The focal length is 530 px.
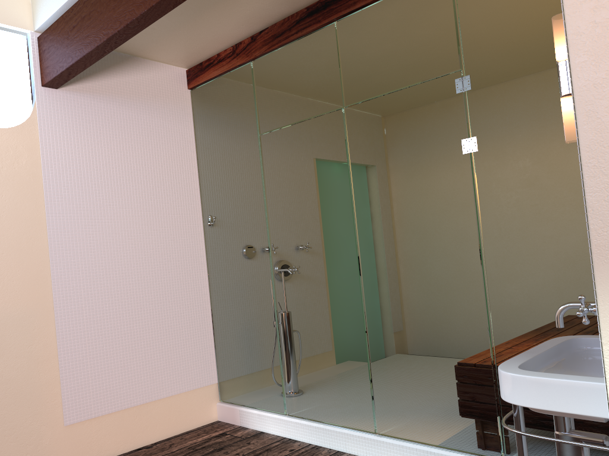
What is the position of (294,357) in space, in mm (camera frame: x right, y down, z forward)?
(-60, 662, 3203)

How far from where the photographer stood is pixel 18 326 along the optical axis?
111 inches

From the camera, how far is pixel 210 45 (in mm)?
3446

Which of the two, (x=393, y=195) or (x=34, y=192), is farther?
(x=34, y=192)

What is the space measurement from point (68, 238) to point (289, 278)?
4.29ft

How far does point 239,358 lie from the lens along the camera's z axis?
356cm

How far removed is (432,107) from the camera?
249 cm

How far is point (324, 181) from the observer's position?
2.96 m

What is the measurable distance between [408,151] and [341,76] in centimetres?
62

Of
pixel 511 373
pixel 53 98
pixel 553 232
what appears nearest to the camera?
pixel 511 373

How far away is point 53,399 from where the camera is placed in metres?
2.95

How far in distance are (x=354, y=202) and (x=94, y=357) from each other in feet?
5.83

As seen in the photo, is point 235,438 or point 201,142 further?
point 201,142

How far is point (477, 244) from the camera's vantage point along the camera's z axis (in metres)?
2.36

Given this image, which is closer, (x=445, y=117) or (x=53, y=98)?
(x=445, y=117)

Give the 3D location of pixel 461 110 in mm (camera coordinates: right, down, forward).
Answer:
(713, -631, 2389)

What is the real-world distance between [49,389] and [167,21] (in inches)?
86.9

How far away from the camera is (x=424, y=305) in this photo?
2561 mm

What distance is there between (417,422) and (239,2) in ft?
8.02

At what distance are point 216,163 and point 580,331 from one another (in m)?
2.47

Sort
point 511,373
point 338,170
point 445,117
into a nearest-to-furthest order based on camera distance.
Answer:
1. point 511,373
2. point 445,117
3. point 338,170

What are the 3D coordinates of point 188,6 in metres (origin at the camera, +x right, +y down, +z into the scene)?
(-0.65, -1.35, 2.92)

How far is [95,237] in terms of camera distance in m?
3.17
